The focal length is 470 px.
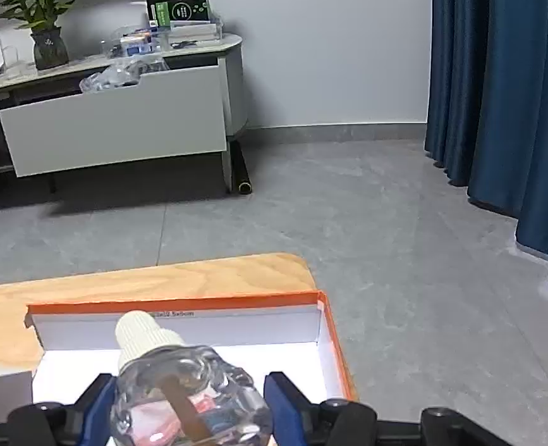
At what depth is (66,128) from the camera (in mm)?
1139

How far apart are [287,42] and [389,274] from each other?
0.917m

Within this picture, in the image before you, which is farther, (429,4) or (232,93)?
(429,4)

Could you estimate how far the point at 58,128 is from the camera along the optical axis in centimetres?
113.6

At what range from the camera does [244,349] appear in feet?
1.112

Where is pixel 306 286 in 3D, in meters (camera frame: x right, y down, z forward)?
(0.030, 0.056, 0.420)

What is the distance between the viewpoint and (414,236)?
1221mm

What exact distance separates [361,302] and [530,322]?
394 mm

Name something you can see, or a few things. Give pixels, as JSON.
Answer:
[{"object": "clear liquid-refill bottle", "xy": [186, 405]}]

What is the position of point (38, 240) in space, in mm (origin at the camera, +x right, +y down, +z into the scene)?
(-672, 40, 1236)

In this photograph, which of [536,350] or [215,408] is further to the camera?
[536,350]

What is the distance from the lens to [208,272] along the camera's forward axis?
439 millimetres

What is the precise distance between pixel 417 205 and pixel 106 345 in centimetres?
118.2

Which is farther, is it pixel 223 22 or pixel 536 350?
pixel 223 22

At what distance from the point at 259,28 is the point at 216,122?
21.51 inches

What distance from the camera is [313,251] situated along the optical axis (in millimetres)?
1163

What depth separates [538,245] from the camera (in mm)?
1124

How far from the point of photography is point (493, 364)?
822 mm
